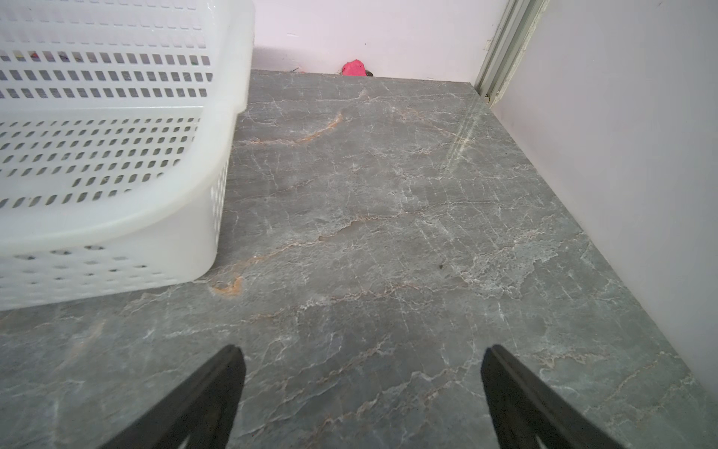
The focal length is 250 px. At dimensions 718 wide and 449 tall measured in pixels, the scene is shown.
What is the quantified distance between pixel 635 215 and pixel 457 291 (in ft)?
0.732

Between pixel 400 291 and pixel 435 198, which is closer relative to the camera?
pixel 400 291

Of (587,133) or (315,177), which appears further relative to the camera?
(587,133)

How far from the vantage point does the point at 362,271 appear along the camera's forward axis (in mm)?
186

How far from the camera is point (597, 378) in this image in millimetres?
160

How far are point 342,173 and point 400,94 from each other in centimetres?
17.9

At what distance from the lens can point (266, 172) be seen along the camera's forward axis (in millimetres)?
235

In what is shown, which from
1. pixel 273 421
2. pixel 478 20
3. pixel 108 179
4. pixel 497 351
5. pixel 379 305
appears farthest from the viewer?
pixel 478 20

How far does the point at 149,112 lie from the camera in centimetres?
25.3

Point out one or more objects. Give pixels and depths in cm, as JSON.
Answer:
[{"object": "pink scrap", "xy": [353, 67], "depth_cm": 38.0}]

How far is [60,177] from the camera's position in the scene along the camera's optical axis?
194mm

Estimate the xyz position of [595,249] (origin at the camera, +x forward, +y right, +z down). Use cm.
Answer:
(22.6, 21.4, 2.4)

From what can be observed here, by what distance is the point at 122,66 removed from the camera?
0.234 meters

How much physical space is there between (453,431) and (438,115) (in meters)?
0.311

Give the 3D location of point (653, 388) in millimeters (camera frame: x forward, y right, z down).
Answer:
(160, 189, 100)

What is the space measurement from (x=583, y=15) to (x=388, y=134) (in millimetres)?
270

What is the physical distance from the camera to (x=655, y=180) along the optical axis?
23.9 centimetres

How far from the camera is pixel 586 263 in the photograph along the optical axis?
214 mm
